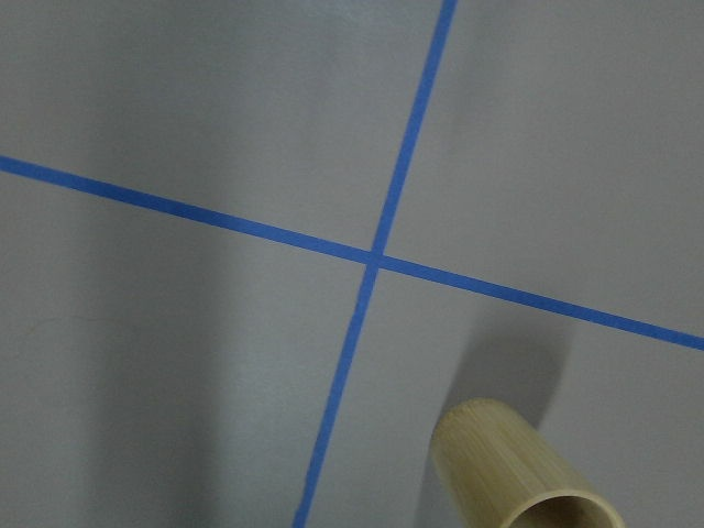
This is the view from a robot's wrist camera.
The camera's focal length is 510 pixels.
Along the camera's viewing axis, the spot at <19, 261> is 35.4cm out.
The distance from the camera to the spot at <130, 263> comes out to 36.2cm.
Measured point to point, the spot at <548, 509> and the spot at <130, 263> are 34.1cm apart.
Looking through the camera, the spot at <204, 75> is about 34.8cm away.
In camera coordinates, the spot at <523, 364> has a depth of 40.3cm.
